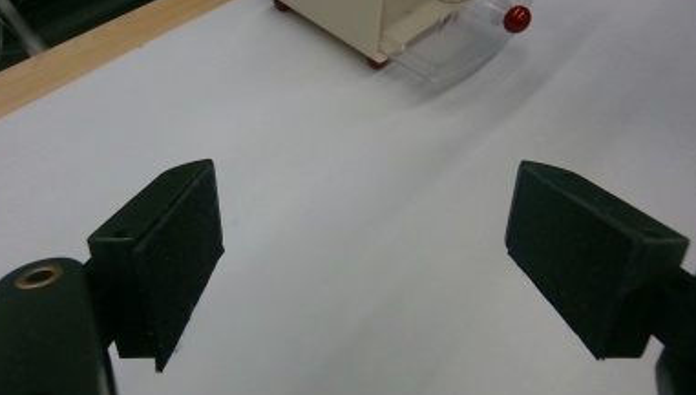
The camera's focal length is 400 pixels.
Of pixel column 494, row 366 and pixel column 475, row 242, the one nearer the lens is pixel column 494, row 366.
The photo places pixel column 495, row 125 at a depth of 29 cm.
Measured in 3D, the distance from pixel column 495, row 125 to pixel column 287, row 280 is 18 cm.
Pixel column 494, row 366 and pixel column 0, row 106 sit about 42 cm from each other.
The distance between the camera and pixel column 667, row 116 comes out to 29 cm.
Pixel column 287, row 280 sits 22 cm from the camera.
